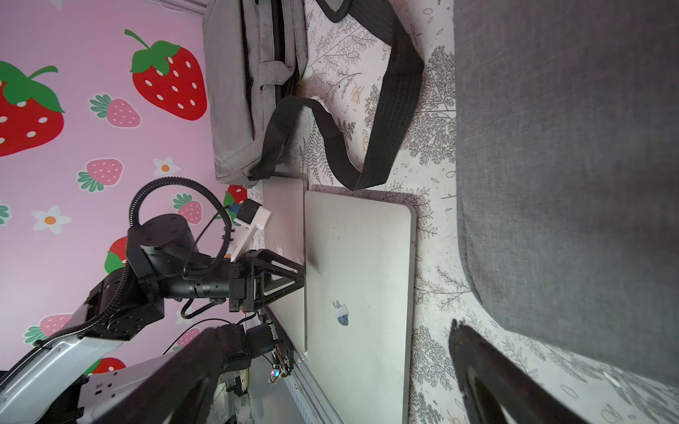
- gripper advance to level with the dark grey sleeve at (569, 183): 4.7 cm
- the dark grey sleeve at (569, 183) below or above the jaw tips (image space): above
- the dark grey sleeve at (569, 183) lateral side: right
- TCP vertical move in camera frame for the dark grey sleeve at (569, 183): up
